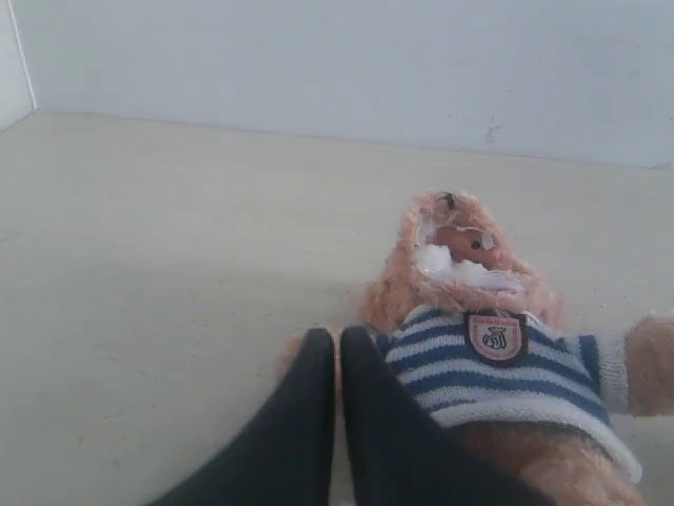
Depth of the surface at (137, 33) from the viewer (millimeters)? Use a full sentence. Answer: From where the picture was taken, the surface at (137, 33) is about 606 mm away.
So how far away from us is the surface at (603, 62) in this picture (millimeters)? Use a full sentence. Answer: The surface at (603, 62) is at a depth of 572 mm.
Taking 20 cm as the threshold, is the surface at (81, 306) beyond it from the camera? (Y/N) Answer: Y.
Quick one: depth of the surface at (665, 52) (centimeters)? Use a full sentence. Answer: The distance from the camera to the surface at (665, 52) is 56.1 cm.
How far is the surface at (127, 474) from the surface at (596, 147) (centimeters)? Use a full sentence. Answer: From the surface at (127, 474) to the surface at (596, 147) it is 59.6 cm.
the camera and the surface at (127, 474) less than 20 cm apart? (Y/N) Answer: N.
